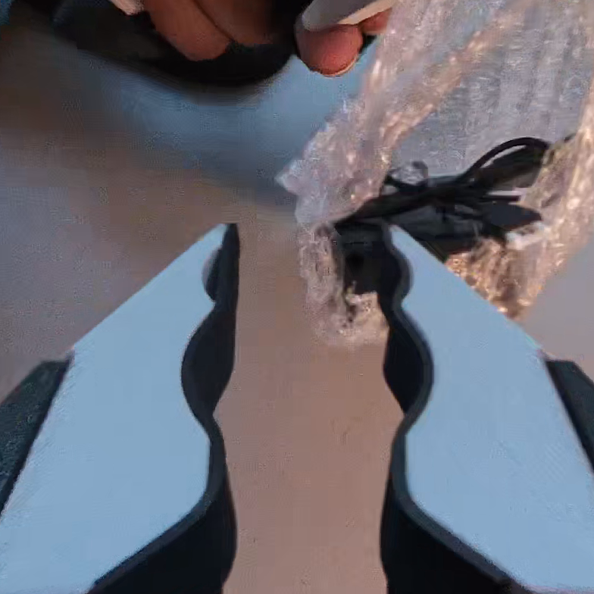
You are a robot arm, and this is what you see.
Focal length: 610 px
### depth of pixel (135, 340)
0.098 meters.

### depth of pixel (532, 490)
0.073 meters.

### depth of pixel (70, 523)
0.070 meters.

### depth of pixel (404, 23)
0.124 meters.

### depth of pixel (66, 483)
0.075 meters.

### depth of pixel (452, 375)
0.091 meters.

